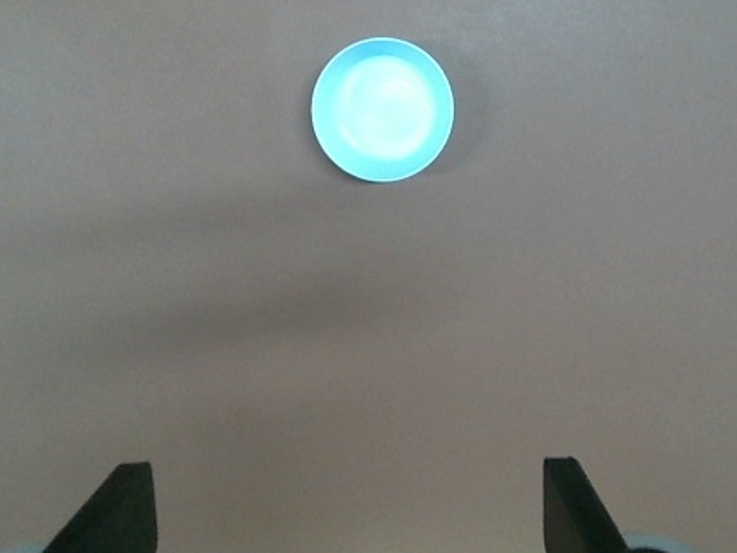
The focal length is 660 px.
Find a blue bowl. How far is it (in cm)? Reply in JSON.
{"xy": [383, 98], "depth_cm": 59.4}
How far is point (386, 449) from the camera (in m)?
0.67
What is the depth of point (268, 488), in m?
0.69
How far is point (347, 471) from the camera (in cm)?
67.9
